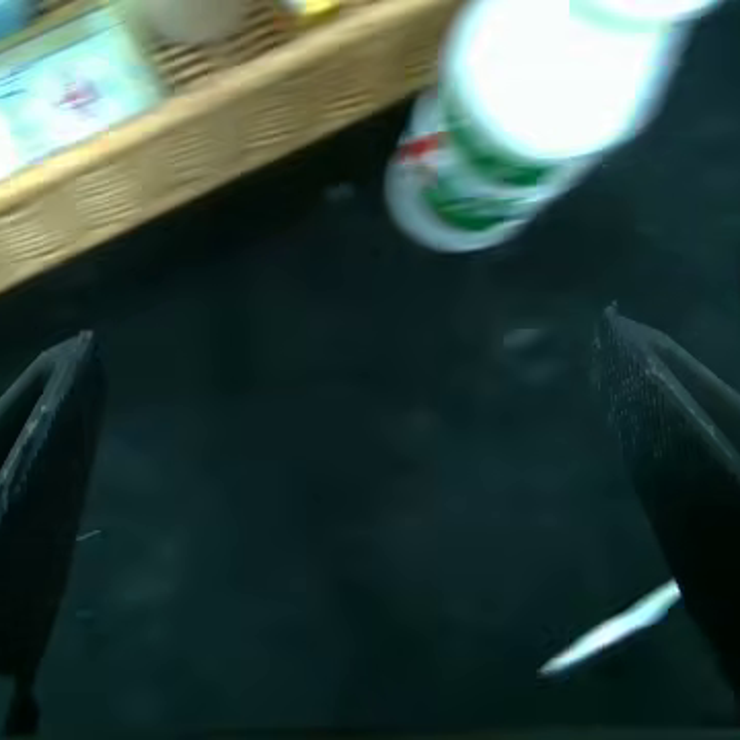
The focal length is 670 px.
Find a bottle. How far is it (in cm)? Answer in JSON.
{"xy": [556, 70], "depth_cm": 15.7}
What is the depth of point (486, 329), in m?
0.26
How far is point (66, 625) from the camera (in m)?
0.23
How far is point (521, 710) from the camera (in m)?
0.24
